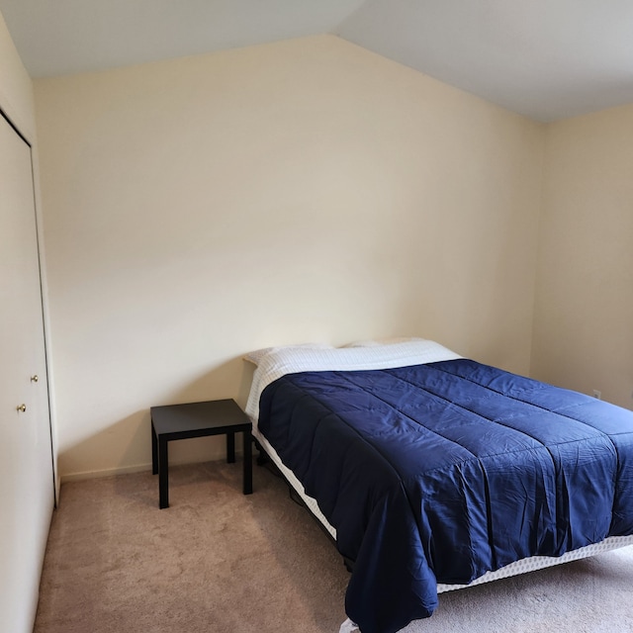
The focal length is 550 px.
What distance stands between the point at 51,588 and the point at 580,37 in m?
3.36

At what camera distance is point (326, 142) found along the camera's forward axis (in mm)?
3420

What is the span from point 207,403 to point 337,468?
4.41 ft

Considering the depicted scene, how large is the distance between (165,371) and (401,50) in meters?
2.37

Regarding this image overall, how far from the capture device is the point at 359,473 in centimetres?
199

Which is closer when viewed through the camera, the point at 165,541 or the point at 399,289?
the point at 165,541

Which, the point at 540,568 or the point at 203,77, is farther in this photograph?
the point at 203,77

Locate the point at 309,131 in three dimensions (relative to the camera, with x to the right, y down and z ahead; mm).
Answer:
(-45, -1135, 3373)

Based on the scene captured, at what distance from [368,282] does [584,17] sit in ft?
6.01

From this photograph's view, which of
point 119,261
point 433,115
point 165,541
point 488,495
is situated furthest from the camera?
point 433,115

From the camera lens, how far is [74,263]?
9.75 feet

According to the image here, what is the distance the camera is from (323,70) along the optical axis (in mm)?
3344

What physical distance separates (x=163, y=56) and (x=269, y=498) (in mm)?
2414

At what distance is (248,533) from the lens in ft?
8.49

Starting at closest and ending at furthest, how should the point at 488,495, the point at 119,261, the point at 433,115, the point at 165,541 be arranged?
the point at 488,495 < the point at 165,541 < the point at 119,261 < the point at 433,115

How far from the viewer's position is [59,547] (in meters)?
2.45

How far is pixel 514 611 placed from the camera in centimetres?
207

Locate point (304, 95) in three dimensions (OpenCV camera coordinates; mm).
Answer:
(-75, -1335, 3328)

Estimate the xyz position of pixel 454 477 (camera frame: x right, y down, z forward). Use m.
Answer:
(0.47, 0.55, 1.89)

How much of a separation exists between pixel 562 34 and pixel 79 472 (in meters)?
3.42

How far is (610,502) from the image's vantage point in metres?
2.08

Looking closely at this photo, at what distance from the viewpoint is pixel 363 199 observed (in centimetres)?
357
